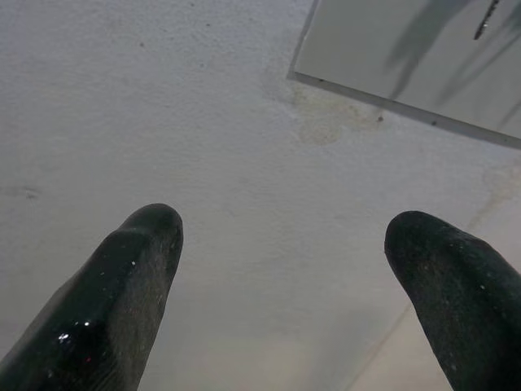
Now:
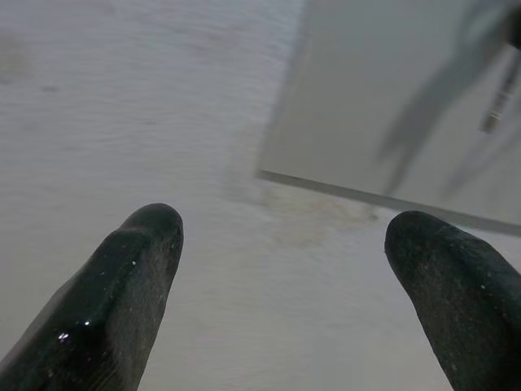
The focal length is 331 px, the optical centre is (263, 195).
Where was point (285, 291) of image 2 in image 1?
[304, 183]
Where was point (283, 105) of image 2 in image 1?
[315, 14]
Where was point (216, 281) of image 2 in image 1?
[250, 171]
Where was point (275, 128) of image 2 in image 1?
[307, 34]
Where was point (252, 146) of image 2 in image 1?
[288, 50]
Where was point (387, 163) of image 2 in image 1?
[394, 69]
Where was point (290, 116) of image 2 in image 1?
[320, 24]
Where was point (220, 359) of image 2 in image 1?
[246, 245]
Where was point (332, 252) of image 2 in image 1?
[344, 149]
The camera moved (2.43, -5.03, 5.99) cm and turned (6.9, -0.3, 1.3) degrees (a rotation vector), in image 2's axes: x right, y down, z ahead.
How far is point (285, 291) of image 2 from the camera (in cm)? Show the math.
Same point in image 1: (304, 183)
Lens distortion: small
Without the rotation = (304, 183) rotated by (-6.9, 0.3, -1.3) degrees = (306, 222)
Disparity in y = 222 - 291 = -69 px
Pixels from centre = 222 - 195 = 27 px
Depth = (focal length * move down - pixels from centre * move ahead) / disparity = (331 * (-5.03) - 27 * 5.99) / (-69) = (-1664.93 - 161.73) / (-69) = -1826.66 / (-69) = 26.5 cm
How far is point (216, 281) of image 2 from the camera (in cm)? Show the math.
Same point in image 1: (250, 171)
Lens distortion: small
Without the rotation = (250, 171) rotated by (-6.9, 0.3, -1.3) degrees = (252, 211)
Disparity in y = 211 - 281 = -70 px
Pixels from centre = 211 - 195 = 16 px
Depth = (focal length * move down - pixels from centre * move ahead) / disparity = (331 * (-5.03) - 16 * 5.99) / (-70) = (-1664.93 - 95.84) / (-70) = -1760.77 / (-70) = 25.2 cm
